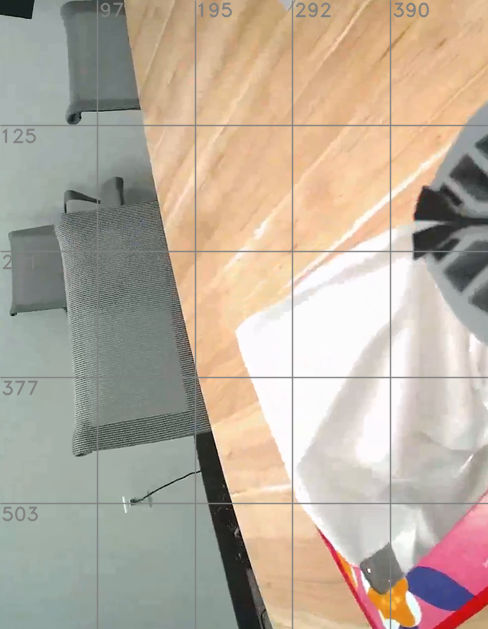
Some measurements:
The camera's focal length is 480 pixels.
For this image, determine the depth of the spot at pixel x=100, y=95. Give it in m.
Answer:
1.042
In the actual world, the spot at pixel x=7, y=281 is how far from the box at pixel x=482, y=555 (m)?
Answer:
2.610
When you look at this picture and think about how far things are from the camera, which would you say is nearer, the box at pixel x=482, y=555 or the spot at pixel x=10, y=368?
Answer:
box at pixel x=482, y=555
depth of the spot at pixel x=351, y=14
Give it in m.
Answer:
0.388
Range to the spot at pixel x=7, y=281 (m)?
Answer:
2.448
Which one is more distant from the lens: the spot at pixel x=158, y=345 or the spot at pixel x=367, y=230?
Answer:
spot at pixel x=158, y=345
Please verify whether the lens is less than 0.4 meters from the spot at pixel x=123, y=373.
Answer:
No
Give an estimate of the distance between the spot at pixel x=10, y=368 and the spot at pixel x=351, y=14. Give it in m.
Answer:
2.333
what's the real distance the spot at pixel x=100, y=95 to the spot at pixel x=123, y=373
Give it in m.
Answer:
0.631
